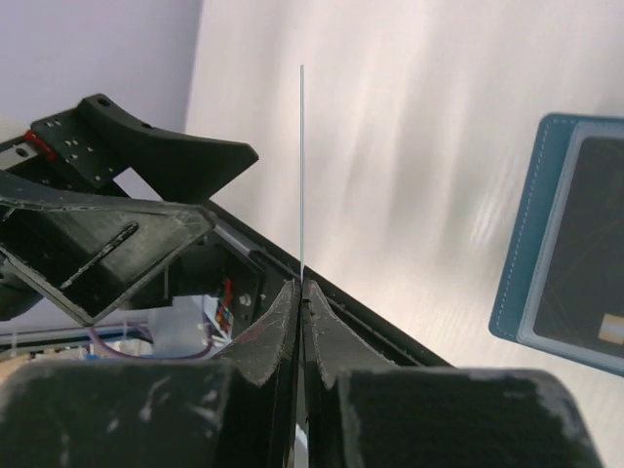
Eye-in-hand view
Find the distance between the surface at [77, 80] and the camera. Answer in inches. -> 23.3 inches
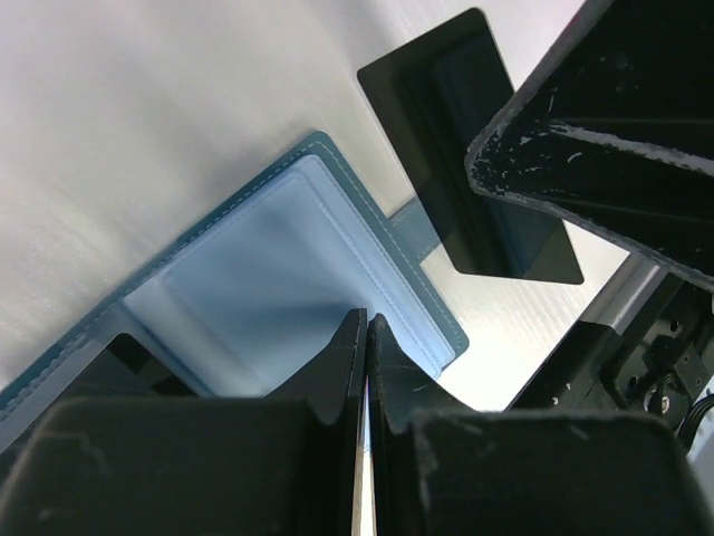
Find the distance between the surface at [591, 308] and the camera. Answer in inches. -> 8.8 inches
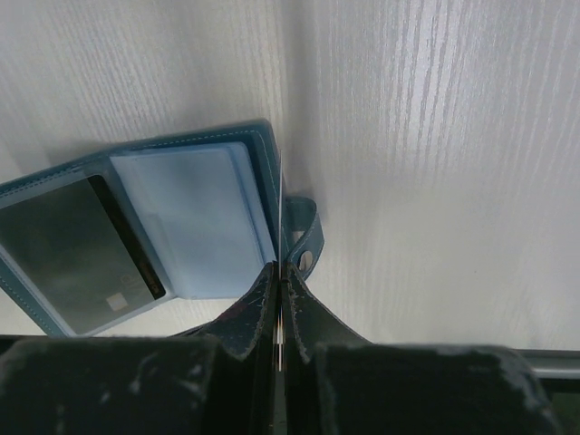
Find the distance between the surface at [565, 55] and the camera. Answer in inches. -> 5.3 inches
